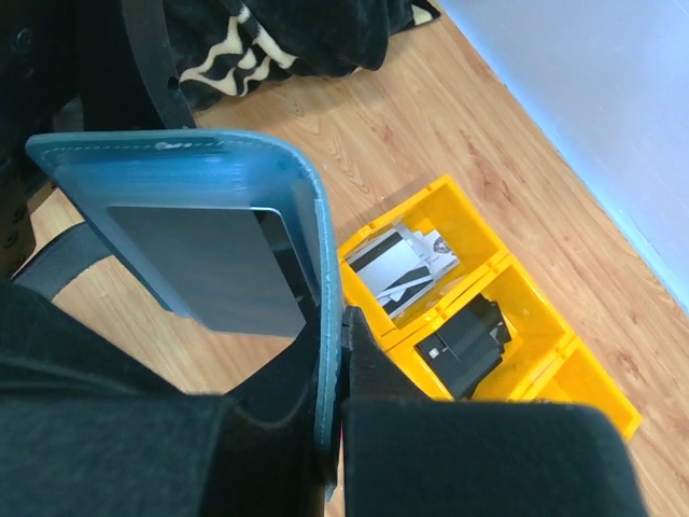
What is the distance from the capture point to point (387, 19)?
20.85 inches

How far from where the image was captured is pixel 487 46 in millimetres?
721

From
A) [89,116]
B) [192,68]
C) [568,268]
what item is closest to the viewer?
[89,116]

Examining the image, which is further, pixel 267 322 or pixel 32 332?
pixel 267 322

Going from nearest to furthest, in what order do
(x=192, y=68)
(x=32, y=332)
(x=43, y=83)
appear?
(x=32, y=332)
(x=43, y=83)
(x=192, y=68)

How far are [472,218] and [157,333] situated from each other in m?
0.367

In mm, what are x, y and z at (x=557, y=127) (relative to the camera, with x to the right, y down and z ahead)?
(330, -203, 702)

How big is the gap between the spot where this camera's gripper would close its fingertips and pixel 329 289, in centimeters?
5.0

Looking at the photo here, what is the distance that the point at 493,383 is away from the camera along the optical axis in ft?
1.697

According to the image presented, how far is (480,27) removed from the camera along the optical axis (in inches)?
28.02

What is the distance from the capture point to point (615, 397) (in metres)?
0.513

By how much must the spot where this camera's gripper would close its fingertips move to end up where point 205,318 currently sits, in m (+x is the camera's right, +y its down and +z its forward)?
(-0.055, 0.005, 0.038)

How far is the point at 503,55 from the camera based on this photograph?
2.318ft

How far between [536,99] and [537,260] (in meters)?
0.259

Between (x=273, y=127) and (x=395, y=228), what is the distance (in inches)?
7.87

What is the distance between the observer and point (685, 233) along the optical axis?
24.97 inches

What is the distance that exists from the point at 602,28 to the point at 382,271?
1.395 feet

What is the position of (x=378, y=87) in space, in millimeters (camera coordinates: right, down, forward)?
(49, -242, 652)

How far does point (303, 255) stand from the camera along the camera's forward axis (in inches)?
5.48

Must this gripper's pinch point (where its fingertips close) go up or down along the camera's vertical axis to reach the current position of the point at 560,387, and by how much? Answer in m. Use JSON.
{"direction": "down", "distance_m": 0.137}

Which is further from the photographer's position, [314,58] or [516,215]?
[516,215]

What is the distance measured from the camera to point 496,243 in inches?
20.83

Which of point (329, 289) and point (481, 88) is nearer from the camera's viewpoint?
point (329, 289)

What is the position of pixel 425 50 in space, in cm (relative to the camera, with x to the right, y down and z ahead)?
(12.5, -31.8, 69.9)

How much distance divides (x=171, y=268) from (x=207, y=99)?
377mm

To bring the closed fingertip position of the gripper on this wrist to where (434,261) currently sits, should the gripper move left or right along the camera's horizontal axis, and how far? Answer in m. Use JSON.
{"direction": "right", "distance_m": 0.114}

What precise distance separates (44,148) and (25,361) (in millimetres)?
61
